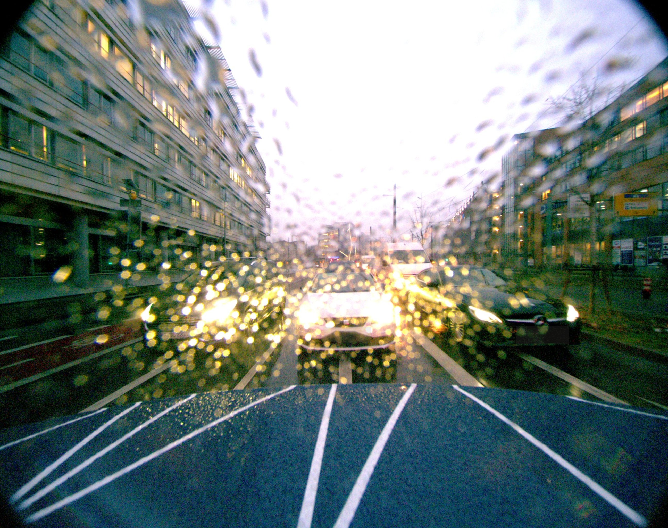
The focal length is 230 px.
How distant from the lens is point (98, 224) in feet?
43.2

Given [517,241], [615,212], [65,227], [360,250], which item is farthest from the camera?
[360,250]

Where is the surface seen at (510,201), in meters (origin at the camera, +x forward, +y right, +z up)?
(54.83, 40.97, 15.15)

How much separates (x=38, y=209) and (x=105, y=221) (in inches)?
119

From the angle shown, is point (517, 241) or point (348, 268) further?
point (517, 241)

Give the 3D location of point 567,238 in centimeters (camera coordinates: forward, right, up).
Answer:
(4061, 4028, 488)

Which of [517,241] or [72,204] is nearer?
[72,204]

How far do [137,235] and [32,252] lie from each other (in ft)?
12.4

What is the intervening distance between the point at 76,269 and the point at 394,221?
2334 cm

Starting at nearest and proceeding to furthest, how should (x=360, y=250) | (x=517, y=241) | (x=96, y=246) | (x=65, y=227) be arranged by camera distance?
1. (x=65, y=227)
2. (x=96, y=246)
3. (x=517, y=241)
4. (x=360, y=250)

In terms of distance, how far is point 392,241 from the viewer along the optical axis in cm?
2813

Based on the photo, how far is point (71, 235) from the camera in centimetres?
1118

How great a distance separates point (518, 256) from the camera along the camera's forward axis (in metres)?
51.8

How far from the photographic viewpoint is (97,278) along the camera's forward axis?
12.7 m

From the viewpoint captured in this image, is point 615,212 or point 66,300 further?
point 615,212

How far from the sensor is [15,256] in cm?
968

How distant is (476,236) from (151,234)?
8202 centimetres

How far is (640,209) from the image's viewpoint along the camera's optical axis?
806 inches

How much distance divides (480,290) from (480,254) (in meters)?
79.5

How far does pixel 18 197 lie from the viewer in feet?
29.3

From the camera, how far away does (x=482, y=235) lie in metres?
68.8

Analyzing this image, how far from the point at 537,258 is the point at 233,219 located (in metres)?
59.6

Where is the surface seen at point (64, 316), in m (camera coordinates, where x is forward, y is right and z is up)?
(8.14, -9.40, -1.74)
